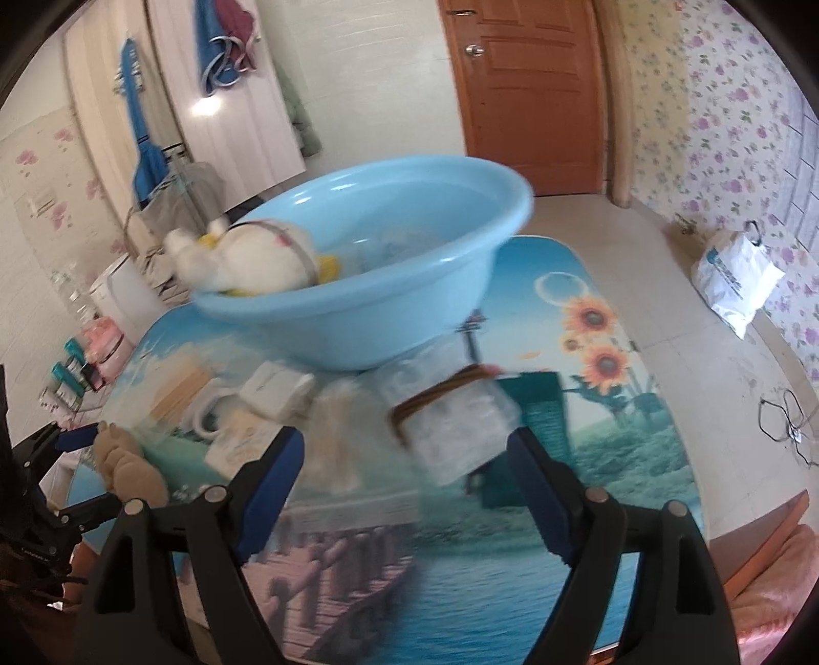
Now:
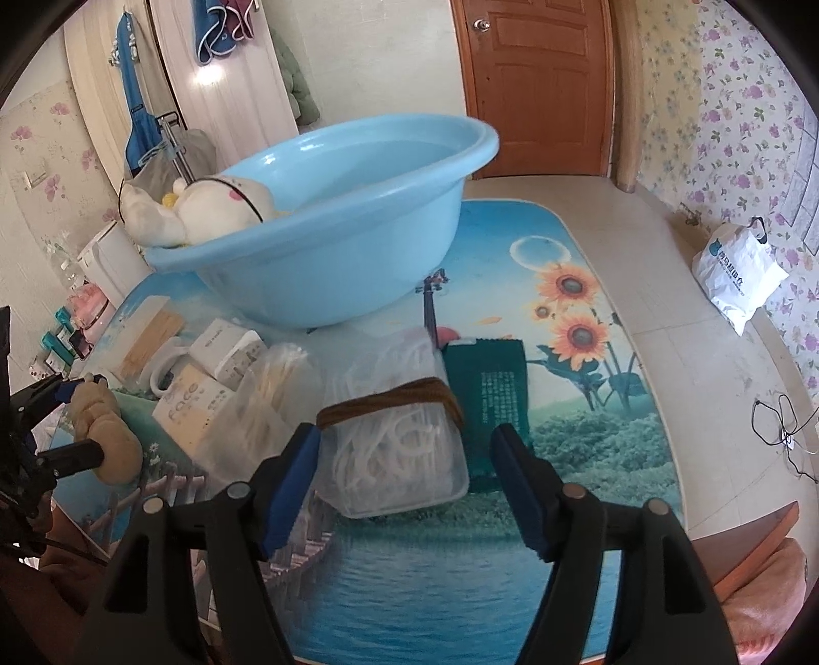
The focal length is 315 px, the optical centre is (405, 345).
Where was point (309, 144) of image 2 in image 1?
[338, 184]
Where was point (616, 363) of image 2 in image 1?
[637, 385]
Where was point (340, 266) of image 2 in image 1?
[402, 315]
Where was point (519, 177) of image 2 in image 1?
hidden
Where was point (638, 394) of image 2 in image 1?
[657, 410]
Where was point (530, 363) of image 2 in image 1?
[566, 392]
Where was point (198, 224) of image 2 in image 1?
[249, 270]
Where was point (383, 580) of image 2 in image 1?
[462, 591]
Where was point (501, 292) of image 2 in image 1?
[534, 329]
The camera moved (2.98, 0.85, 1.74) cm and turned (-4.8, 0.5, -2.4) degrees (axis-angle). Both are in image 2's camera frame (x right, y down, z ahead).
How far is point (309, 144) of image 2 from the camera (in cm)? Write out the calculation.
In image 1: (338, 184)
Lens distortion: too large to triangulate
Depth ≈ 26.1 cm
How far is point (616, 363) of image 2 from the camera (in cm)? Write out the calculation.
In image 1: (637, 385)
Lens distortion: too large to triangulate
Depth ≈ 14.7 cm
